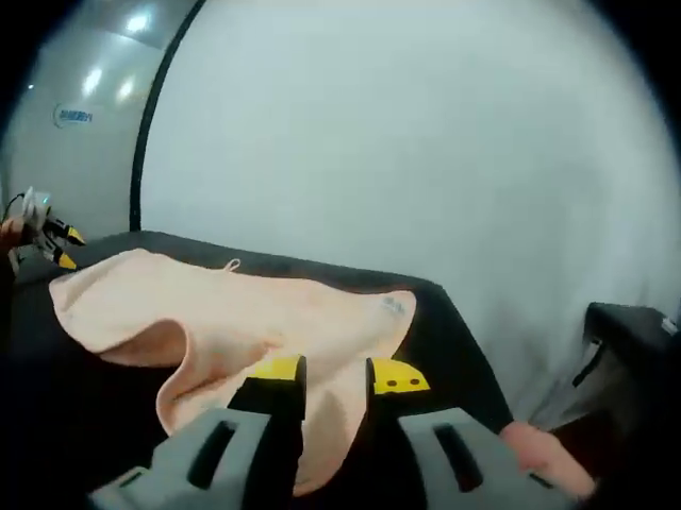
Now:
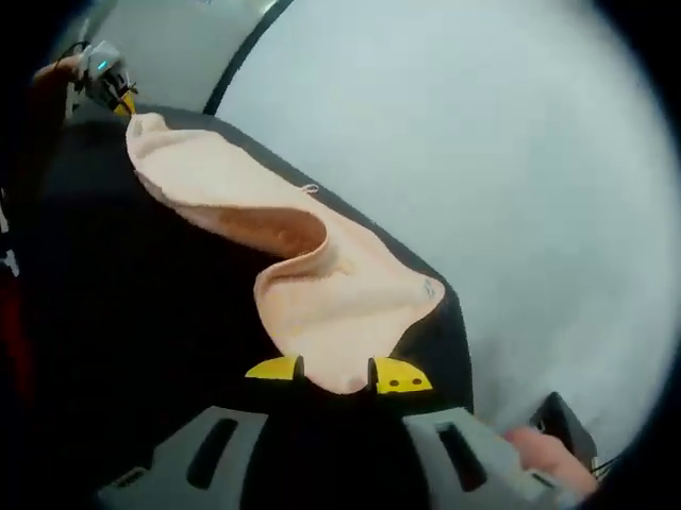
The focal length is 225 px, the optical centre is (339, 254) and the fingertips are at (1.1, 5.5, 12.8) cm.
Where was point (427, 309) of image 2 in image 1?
[402, 330]
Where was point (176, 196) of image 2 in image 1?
[91, 345]
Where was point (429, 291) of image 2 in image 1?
[392, 310]
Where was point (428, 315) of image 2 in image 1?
[404, 331]
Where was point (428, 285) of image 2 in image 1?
[389, 303]
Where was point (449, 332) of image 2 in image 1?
[440, 327]
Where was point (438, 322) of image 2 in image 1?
[422, 326]
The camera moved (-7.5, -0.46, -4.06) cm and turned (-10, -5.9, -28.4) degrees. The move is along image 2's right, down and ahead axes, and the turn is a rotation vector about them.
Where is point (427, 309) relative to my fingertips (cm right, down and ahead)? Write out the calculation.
In image 1: (402, 330)
Lens distortion: too large to triangulate
Depth by eye ≈ 31.3 cm
Right of the camera ≈ 13.2 cm
Down from the camera ≈ 8.4 cm
Offset = (right, down, depth) - fingertips = (13.2, 8.4, 31.3) - (1.1, 5.5, 12.8) = (12.1, 2.9, 18.5) cm
Between the fingers? no
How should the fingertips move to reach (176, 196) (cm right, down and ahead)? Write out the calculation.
In image 1: (91, 345)
Lens distortion: too large to triangulate
Depth by eye ≈ 19.0 cm
Right of the camera ≈ -17.8 cm
Down from the camera ≈ -6.3 cm
Offset = (right, down, depth) - fingertips = (-17.8, -6.3, 19.0) - (1.1, 5.5, 12.8) = (-18.9, -11.8, 6.2) cm
Between the fingers? no
